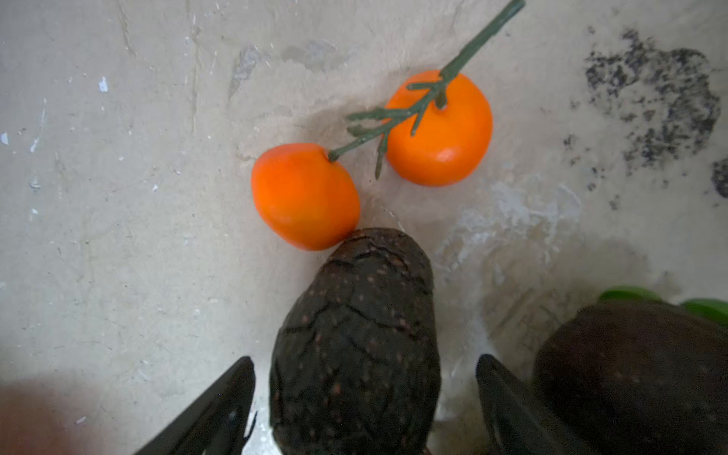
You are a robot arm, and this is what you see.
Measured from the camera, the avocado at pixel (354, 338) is 6.7 centimetres away.
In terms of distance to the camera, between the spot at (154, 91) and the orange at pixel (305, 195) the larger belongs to the spot at (154, 91).
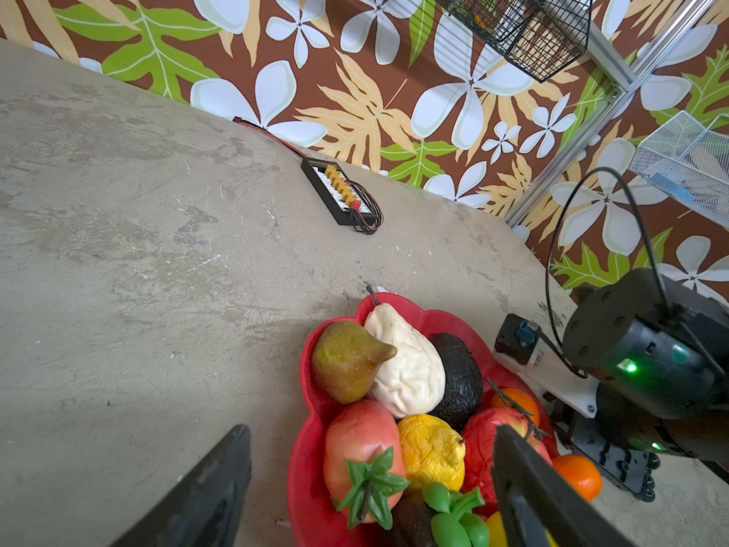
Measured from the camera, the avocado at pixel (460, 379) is 27.3 centimetres away.
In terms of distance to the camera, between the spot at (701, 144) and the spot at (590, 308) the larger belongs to the spot at (701, 144).
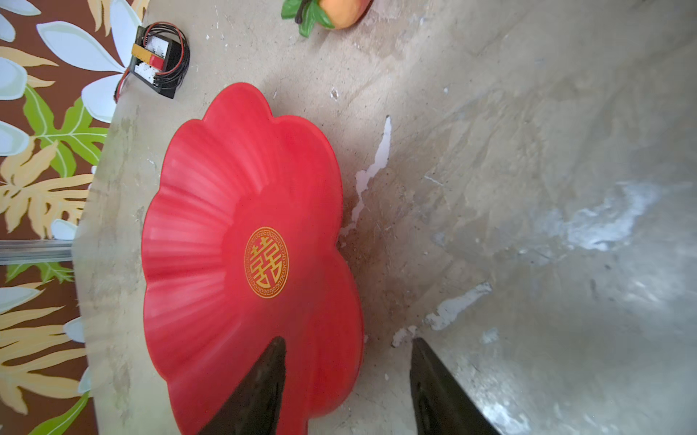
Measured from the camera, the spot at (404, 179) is 15.9 centimetres away.
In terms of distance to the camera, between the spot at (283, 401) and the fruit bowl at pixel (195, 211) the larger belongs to the fruit bowl at pixel (195, 211).
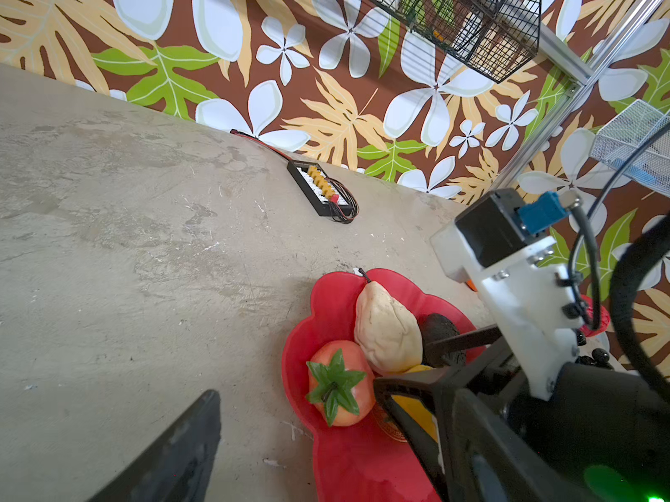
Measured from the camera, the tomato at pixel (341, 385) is 21.5 centimetres away.
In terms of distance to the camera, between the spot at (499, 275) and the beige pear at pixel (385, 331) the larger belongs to the beige pear at pixel (385, 331).
